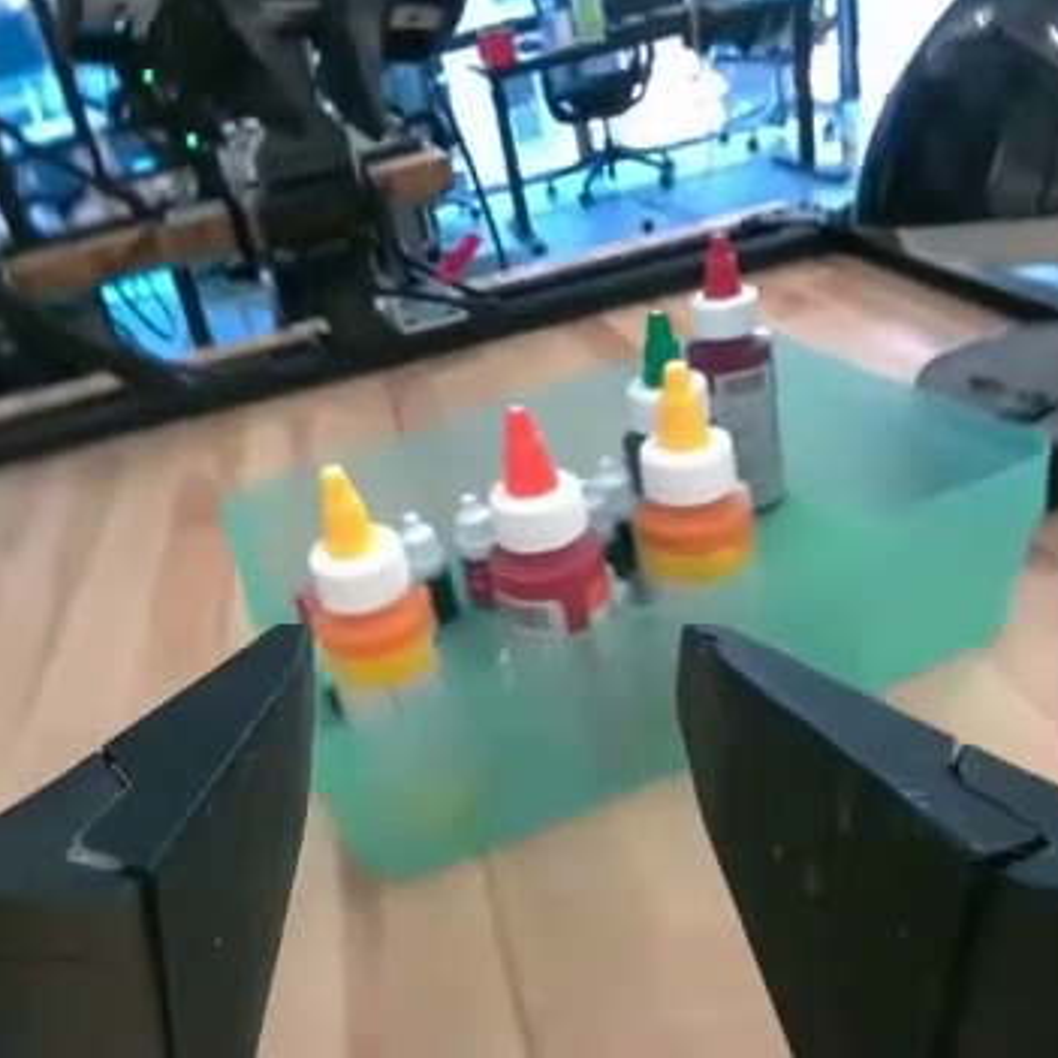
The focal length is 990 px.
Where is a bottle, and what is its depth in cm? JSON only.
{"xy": [733, 354], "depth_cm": 40.4}
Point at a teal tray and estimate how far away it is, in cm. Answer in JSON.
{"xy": [872, 589], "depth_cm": 29.2}
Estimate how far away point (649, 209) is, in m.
3.770
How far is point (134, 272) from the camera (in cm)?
160.2
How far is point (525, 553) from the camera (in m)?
0.287
